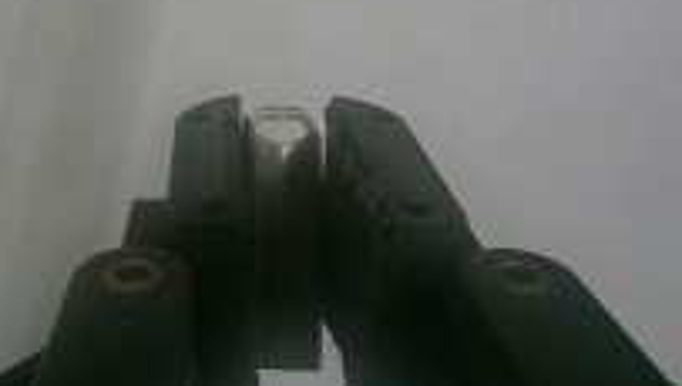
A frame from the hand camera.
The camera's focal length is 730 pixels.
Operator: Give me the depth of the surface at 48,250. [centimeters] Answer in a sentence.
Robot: In this image, the depth of the surface at 48,250 is roughly 17.0 cm.
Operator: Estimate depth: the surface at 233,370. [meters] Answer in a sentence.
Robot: The depth of the surface at 233,370 is 0.079 m.
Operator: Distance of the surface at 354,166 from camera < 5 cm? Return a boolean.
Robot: false
